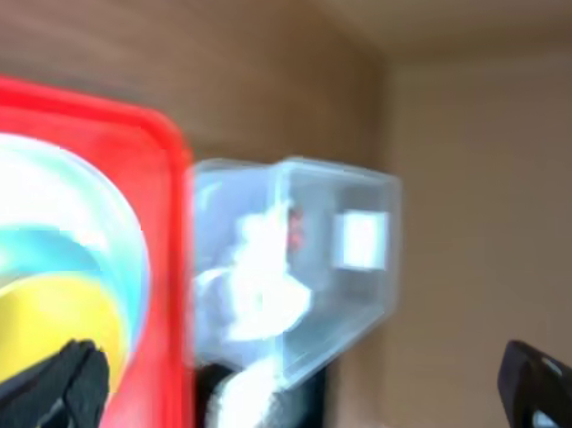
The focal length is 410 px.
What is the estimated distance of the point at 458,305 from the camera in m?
0.774

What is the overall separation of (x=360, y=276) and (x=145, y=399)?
1.099 ft

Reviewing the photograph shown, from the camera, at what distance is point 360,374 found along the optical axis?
718 mm

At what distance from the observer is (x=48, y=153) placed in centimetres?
24.2

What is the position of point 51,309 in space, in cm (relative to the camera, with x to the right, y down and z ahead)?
(-9.5, 3.9, 16.9)

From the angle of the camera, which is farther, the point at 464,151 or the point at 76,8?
the point at 464,151

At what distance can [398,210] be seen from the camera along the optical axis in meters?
0.832

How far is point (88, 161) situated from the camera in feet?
0.908

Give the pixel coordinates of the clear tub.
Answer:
(303, 266)

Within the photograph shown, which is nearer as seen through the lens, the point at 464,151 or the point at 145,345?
the point at 145,345

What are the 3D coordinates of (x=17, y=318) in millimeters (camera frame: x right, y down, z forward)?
(-102, 40, 159)

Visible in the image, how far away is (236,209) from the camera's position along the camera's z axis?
1.111ft

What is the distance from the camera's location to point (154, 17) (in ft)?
1.047

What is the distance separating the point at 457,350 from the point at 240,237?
60.0 centimetres

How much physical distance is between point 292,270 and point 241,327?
126 millimetres

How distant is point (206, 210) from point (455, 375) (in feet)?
2.168

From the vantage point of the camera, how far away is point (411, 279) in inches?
32.35

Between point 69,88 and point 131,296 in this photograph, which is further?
point 131,296
